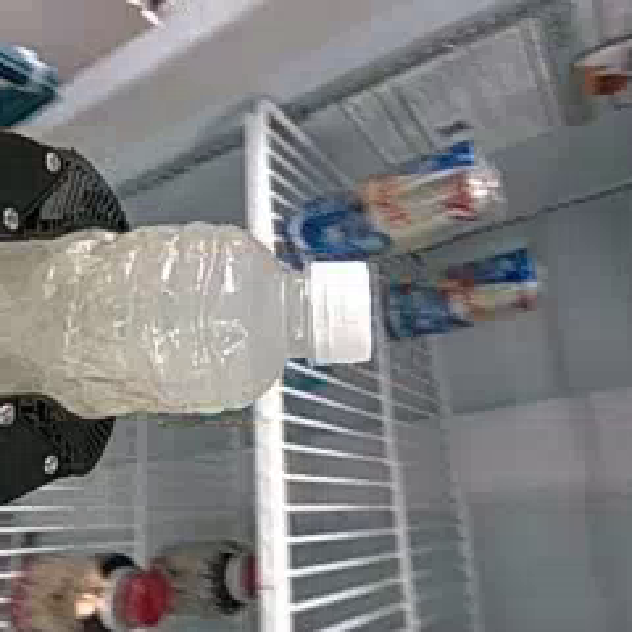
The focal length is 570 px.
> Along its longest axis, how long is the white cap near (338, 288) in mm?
Based on the photo, the length of the white cap near (338, 288) is estimated at 28 mm.
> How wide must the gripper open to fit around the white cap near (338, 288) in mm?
Measured across, the white cap near (338, 288) comes to 17 mm.
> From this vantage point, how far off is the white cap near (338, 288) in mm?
From the viewpoint of this photo, the white cap near (338, 288) is 161 mm away.
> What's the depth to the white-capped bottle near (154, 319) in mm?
The camera sees the white-capped bottle near (154, 319) at a depth of 145 mm.
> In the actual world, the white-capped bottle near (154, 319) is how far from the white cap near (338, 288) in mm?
The segment joining the white-capped bottle near (154, 319) and the white cap near (338, 288) has a length of 51 mm.
